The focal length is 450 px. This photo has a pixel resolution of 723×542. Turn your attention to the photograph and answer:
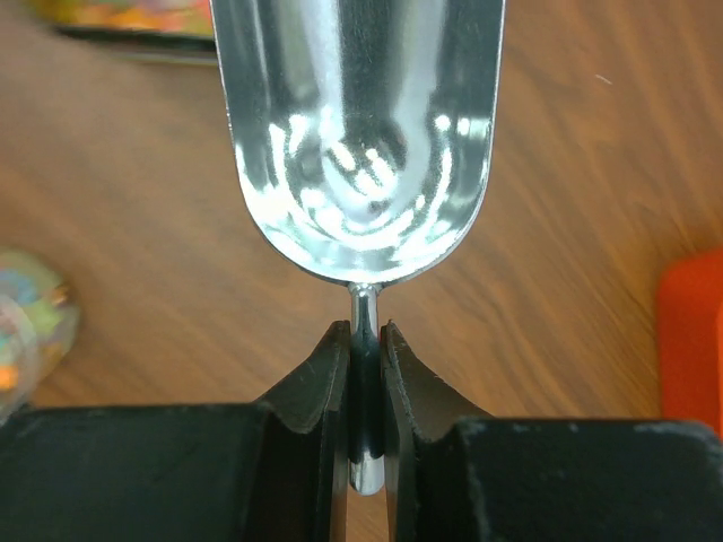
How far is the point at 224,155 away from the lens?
24.1 centimetres

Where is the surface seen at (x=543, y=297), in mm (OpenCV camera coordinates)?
(116, 13, 296)

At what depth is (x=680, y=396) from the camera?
0.31m

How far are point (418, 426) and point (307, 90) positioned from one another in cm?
7.7

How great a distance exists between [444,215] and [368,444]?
0.06 metres

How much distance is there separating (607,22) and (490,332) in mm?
196

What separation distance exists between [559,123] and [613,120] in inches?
1.39

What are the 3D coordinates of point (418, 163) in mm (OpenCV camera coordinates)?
(12, -28, 107)

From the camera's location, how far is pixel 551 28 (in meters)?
0.25

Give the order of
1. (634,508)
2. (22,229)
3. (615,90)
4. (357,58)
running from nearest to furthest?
(634,508), (357,58), (22,229), (615,90)

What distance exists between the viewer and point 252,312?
0.27 meters

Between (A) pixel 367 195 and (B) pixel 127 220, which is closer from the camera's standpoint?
(A) pixel 367 195

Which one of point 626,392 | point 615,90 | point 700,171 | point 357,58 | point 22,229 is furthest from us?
point 626,392

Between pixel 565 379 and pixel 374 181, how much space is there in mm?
271

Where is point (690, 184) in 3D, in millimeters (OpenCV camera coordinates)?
(209, -61, 287)

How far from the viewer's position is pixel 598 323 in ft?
1.01

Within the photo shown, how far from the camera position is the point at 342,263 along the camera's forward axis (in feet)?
0.37

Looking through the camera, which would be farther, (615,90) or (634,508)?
(615,90)

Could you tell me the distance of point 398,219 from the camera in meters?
0.11

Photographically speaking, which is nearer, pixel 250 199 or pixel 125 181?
pixel 250 199

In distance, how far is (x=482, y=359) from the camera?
0.30 metres

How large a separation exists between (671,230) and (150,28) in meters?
0.33

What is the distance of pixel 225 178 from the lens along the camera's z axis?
245mm
